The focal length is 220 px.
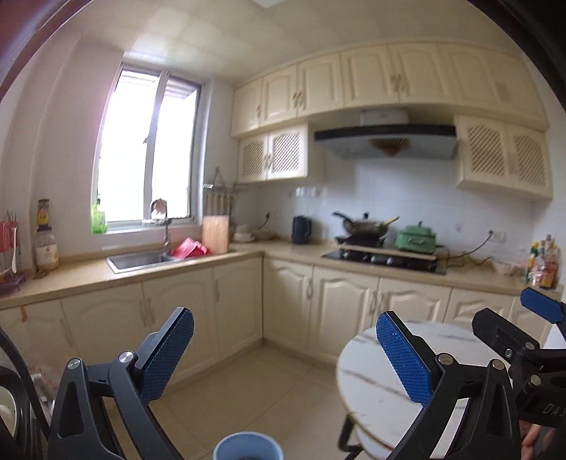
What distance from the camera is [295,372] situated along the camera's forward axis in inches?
47.99

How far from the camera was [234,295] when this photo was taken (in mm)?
1356

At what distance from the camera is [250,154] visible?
1.84 metres

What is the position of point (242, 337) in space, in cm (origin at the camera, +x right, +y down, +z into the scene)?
(-28.4, 60.7, 144.1)

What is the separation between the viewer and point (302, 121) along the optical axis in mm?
1478

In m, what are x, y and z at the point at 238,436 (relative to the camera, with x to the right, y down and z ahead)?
(-0.182, 0.763, 0.657)

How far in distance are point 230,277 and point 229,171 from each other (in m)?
1.02

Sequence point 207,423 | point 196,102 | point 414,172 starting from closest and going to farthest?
point 207,423
point 414,172
point 196,102

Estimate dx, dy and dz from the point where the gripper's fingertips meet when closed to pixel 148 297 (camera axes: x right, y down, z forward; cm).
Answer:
(-63.1, 19.2, 76.4)

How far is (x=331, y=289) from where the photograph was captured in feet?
4.09

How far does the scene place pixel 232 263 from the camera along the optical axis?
1.31 metres

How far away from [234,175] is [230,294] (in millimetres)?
1111

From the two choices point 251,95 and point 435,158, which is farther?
point 251,95

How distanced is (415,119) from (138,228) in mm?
2014

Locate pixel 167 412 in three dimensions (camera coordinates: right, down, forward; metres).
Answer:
(-0.572, 0.806, 0.774)

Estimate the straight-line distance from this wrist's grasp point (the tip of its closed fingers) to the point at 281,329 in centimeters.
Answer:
148.4

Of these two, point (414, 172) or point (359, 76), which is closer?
point (359, 76)

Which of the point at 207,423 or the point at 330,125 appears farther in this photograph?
the point at 330,125

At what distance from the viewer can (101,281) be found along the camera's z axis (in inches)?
27.52

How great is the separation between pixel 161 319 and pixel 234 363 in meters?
0.57

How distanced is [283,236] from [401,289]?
4.038 feet

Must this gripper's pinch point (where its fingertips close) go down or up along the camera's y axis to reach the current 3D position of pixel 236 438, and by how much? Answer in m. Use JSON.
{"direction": "down", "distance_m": 0.729}

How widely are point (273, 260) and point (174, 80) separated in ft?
5.97

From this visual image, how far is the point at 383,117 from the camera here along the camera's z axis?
1.07 meters

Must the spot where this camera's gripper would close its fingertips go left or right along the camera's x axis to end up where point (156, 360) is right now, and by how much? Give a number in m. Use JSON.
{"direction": "left", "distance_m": 0.051}

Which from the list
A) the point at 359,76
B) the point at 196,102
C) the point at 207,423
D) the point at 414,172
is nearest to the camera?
the point at 207,423

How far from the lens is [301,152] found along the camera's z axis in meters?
1.54
